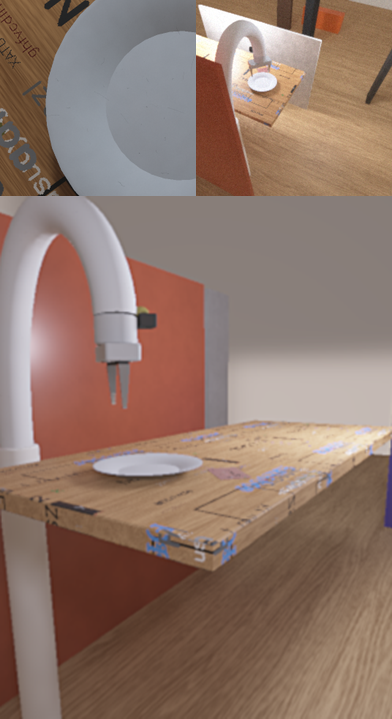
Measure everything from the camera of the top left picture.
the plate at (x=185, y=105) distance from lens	23.6 centimeters.
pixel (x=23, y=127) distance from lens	25.2 centimeters.
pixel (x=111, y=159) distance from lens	23.8 centimeters.
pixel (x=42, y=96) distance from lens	25.0 centimeters.
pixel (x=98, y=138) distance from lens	23.8 centimeters.
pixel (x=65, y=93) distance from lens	23.4 centimeters.
